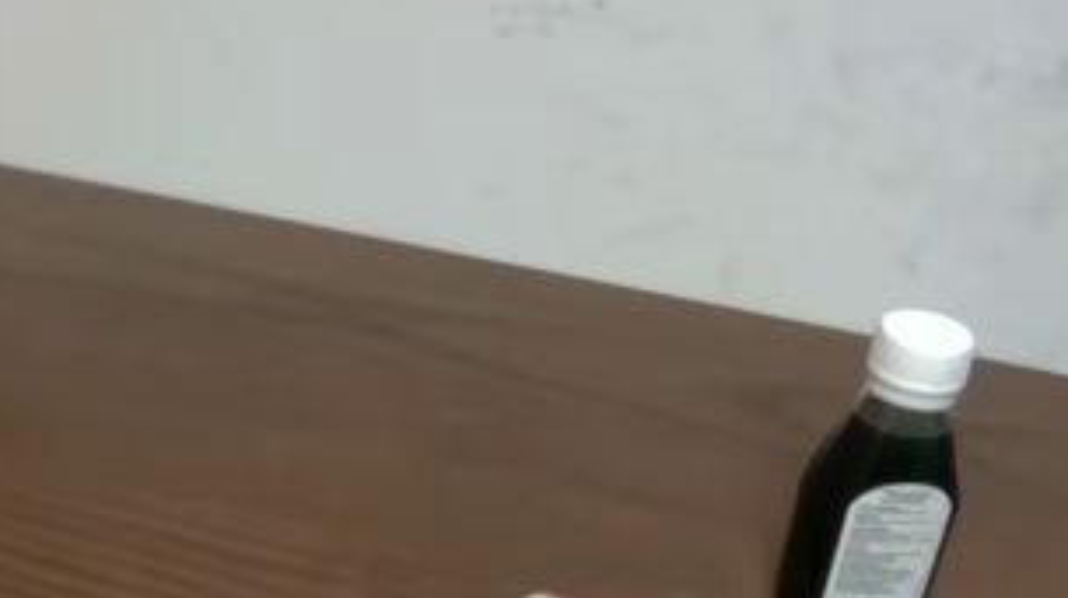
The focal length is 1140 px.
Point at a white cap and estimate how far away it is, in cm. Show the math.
Position in the image: (922, 344)
Edges: (869, 353), (969, 367)
Apparent size = √((969 - 869)² + (367 - 353)²) = 101 px
Real size ≈ 2.9 cm
Depth = focal length × real size / apparent size = 1140 × 2.9 / 101 = 32.7 cm
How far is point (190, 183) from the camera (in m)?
0.670
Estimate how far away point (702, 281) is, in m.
0.617
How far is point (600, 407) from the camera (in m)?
0.512
